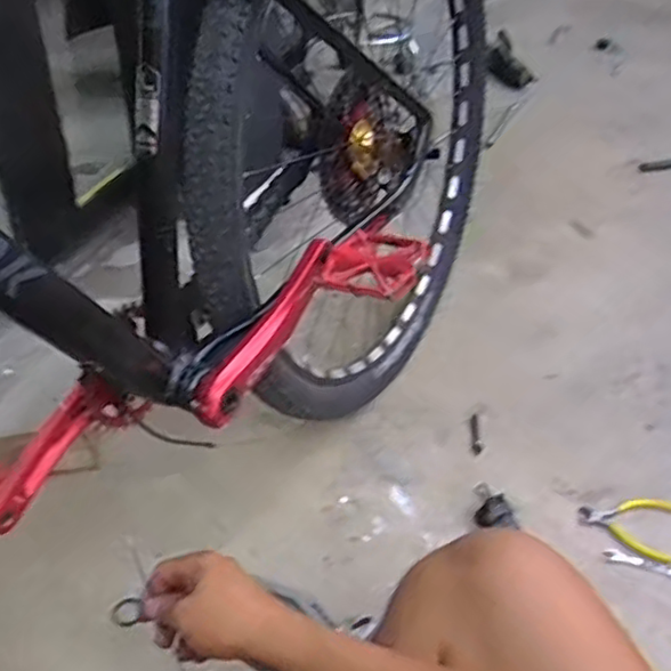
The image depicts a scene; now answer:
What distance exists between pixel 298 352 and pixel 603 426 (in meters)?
0.46

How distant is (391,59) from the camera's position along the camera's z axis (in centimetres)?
215.9

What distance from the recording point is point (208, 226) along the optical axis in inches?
26.93

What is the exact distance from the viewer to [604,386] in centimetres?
116.6

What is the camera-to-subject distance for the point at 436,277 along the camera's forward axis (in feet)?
4.14

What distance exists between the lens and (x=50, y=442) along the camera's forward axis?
67.0cm

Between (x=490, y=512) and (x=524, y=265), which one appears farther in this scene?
(x=524, y=265)

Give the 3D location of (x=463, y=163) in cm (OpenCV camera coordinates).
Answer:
(21.5, -29.0, 127.1)

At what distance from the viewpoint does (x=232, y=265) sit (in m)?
0.71

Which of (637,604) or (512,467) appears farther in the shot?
(512,467)

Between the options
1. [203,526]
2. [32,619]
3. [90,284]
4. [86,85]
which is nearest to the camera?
[32,619]

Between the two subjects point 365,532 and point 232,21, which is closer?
point 232,21

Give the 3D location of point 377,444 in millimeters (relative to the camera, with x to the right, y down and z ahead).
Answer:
(56, 150, 1032)

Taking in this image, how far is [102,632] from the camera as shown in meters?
0.82

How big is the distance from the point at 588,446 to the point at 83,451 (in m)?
0.69

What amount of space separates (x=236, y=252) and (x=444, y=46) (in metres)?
0.65

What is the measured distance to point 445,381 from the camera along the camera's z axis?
1115mm

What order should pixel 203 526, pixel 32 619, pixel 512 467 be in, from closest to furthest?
pixel 32 619
pixel 203 526
pixel 512 467

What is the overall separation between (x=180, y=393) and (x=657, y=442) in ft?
2.38

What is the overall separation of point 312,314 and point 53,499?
466 mm

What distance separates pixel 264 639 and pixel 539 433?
2.078ft

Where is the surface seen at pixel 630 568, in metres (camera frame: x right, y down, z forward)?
(0.348, 0.277, 0.916)

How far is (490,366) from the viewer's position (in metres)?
1.20
